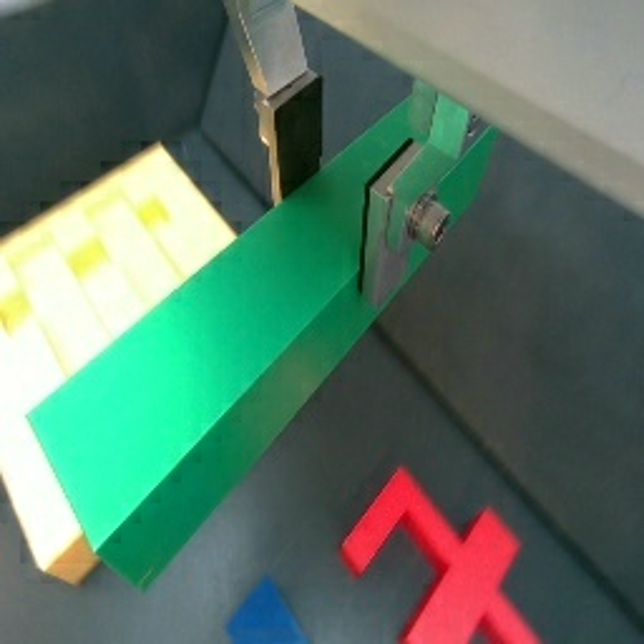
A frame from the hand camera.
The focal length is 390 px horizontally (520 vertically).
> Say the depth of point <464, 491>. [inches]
13.6 inches
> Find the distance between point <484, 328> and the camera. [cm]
35.3 centimetres
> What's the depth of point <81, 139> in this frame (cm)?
43.9 centimetres
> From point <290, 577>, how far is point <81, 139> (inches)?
16.2 inches
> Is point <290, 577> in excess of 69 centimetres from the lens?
no
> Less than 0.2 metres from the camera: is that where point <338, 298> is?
yes
